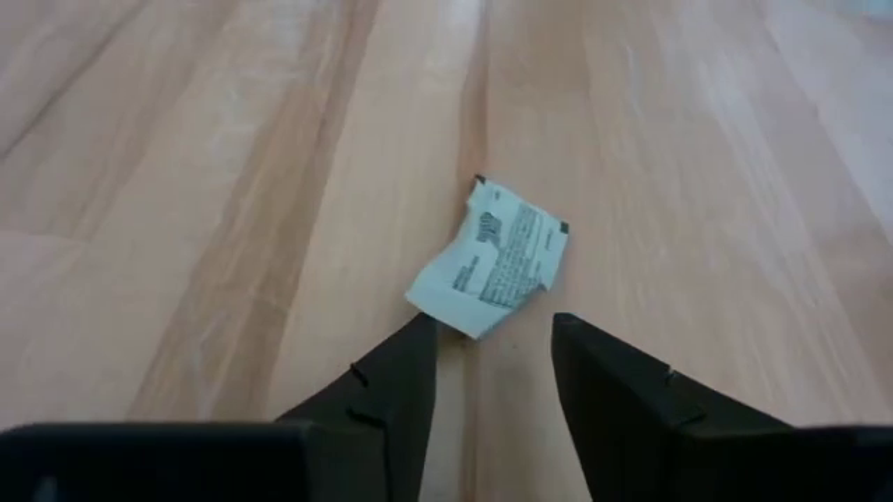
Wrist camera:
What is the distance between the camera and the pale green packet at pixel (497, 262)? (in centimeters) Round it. 12 cm
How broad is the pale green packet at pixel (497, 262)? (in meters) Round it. 0.03 m
